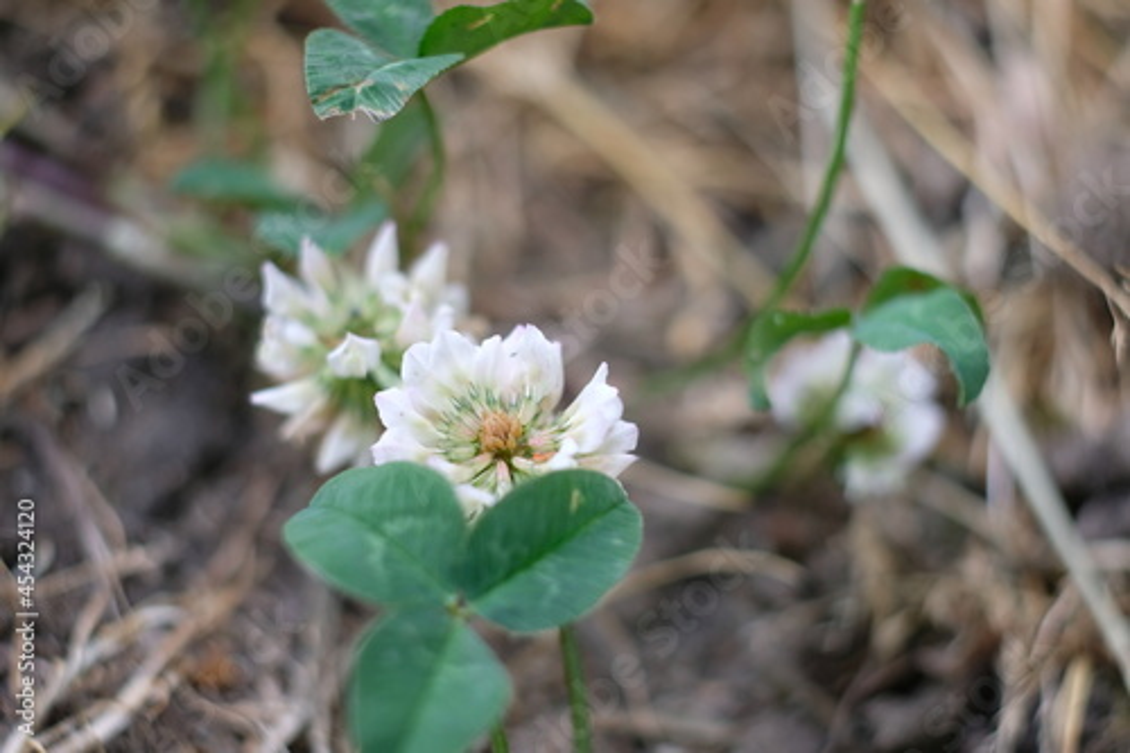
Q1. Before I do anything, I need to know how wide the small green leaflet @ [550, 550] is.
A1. About 1.4 centimeters

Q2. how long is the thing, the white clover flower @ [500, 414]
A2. About 2.1 centimeters

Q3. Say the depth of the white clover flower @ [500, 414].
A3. About 14.3 centimeters

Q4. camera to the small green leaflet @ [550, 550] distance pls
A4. About 13.4 centimeters

